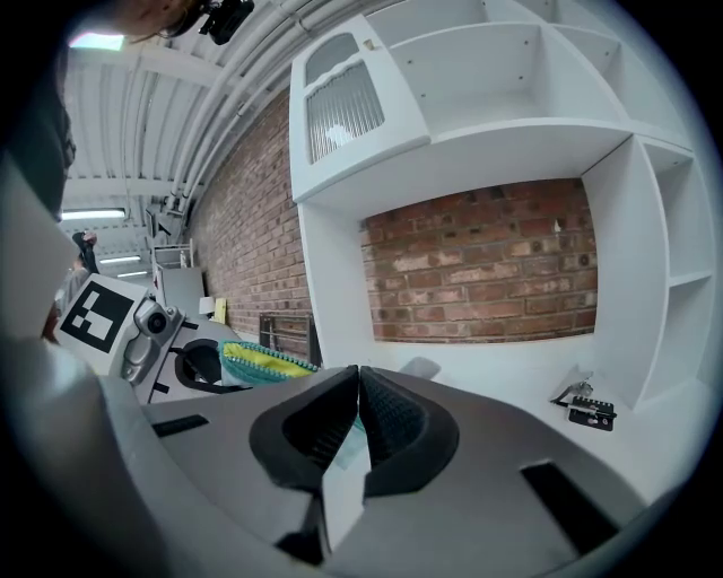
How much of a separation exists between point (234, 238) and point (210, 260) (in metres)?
0.813

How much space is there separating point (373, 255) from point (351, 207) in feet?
0.724

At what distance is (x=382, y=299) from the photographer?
2.075ft

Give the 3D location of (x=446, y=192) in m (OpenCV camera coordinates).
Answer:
(0.231, -0.248, 0.399)

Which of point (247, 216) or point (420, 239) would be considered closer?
point (420, 239)

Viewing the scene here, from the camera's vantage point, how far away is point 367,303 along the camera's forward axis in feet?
1.889

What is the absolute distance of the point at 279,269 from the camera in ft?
3.019

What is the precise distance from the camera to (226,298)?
1.423m

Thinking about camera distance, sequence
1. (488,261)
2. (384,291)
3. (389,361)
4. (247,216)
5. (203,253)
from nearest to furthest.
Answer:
(488,261), (389,361), (384,291), (247,216), (203,253)

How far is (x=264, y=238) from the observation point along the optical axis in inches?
38.02

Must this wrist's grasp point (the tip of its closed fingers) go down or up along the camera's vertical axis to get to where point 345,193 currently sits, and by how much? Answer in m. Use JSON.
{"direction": "up", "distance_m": 0.259}

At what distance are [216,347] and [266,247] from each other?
100.3 centimetres

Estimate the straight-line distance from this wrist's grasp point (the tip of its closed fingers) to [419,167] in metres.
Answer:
0.347

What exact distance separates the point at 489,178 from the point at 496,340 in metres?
0.471

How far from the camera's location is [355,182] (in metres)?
0.317

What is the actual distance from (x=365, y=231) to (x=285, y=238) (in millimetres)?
493

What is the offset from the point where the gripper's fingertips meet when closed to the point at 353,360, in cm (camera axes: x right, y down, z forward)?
(-1.6, 16.8, 36.4)

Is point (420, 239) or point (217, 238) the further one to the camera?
point (217, 238)

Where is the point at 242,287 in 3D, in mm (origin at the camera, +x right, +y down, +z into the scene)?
(-941, 22, 1200)

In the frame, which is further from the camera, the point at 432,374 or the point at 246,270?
the point at 246,270

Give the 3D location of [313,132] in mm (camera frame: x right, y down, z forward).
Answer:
(-110, -353, 311)

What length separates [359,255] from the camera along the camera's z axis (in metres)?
0.562

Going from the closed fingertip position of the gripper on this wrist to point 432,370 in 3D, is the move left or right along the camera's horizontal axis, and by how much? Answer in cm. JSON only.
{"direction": "right", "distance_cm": 17.3}

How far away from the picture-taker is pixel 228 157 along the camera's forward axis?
1235 mm

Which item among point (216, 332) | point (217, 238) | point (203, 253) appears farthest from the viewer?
point (203, 253)

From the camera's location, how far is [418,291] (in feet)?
1.850

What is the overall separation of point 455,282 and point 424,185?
30.8 cm
